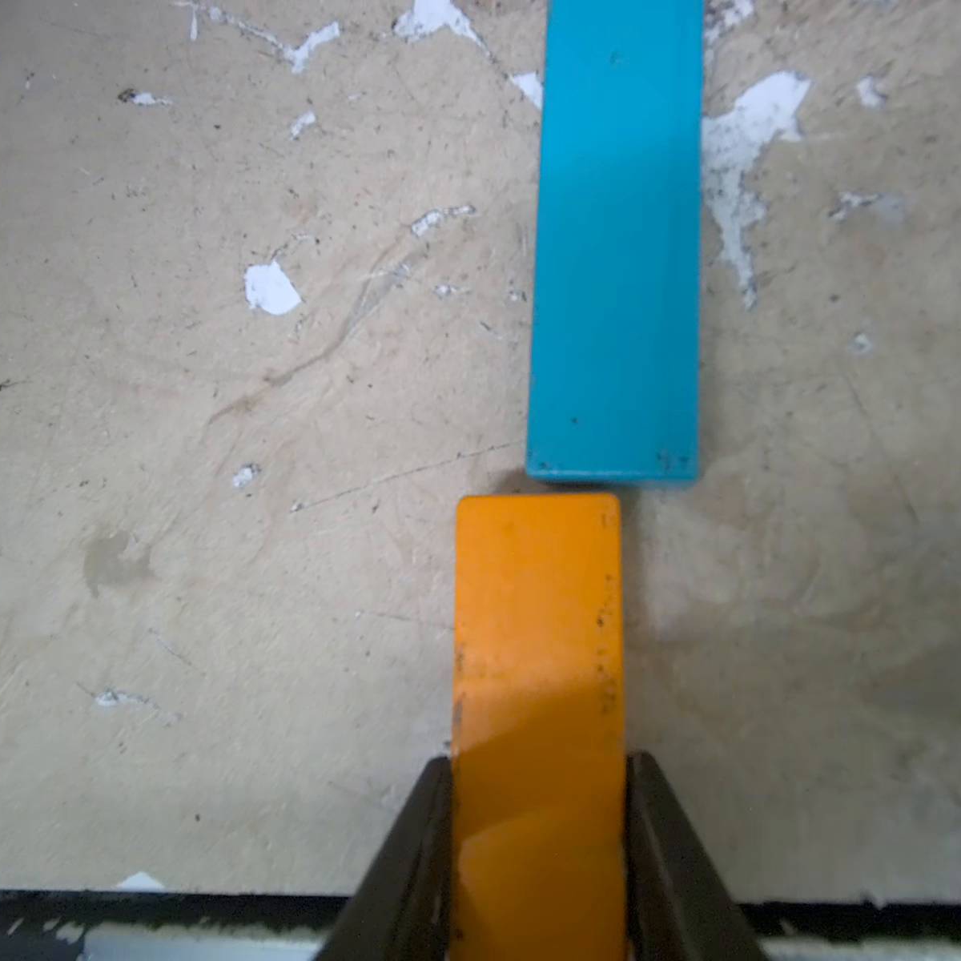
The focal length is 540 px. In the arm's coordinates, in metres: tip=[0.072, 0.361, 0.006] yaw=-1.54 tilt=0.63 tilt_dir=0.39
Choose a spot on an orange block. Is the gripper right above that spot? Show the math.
Orange block: at (536, 745)
Spot straight below the gripper: (537, 788)
Gap right in the picture ≈ 0.002 m
Gap up in the picture ≈ 0.009 m
Picture right, in the arm's axes = (cos(yaw), sin(yaw)) = (cos(-1.54), sin(-1.54)) = (0.031, -1.000)
Picture up, in the arm's axes = (-sin(yaw), cos(yaw)) = (1.000, 0.031)
Move = gap right × picture right + gap up × picture up = 0.002 × (0.031, -1.000) + 0.009 × (1.000, 0.031) = (0.009, -0.002) m
Target = tip + move = (0.072, 0.361) + (0.009, -0.002) = (0.081, 0.359) m
Length of the move = √(0.009² + (-0.002)²) = 0.009 m
Lined up (within 0.02 m)? 0.009 < 0.02, so yes
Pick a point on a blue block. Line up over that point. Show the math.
Blue block: at (617, 245)
Spot straight below the gripper: (537, 788)
Gap right in the picture ≈ 0.016 m
Gap up in the picture ≈ 0.089 m
Picture right, in the arm's axes = (cos(yaw), sin(yaw)) = (cos(-1.54), sin(-1.54)) = (0.031, -1.000)
Picture up, in the arm's axes = (-sin(yaw), cos(yaw)) = (1.000, 0.031)
Move = gap right × picture right + gap up × picture up = 0.016 × (0.031, -1.000) + 0.089 × (1.000, 0.031) = (0.089, -0.013) m
Target = tip + move = (0.072, 0.361) + (0.089, -0.013) = (0.161, 0.348) m
Length of the move = √(0.089² + (-0.013)²) = 0.090 m
Lined up already (within 0.02 m)? 0.090 ≥ 0.02, so no
